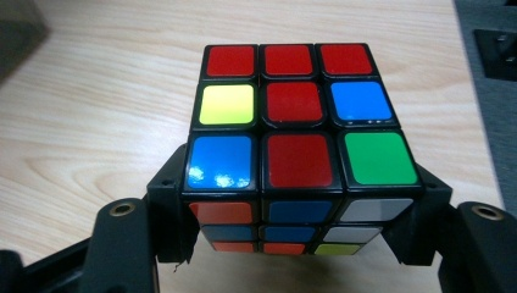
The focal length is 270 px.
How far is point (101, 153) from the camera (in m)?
0.15
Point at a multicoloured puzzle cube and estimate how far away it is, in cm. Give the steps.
Location: (303, 177)
Endpoints: (188, 149), (409, 149)
Size in pixels = 409 − 188 = 221 px
Physical size ≈ 5.2 cm
Distance from the camera = focal length × physical size / size in pixels = 270 × 5.2 / 221 = 6.4 cm
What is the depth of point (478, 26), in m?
1.16
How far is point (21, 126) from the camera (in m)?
0.17
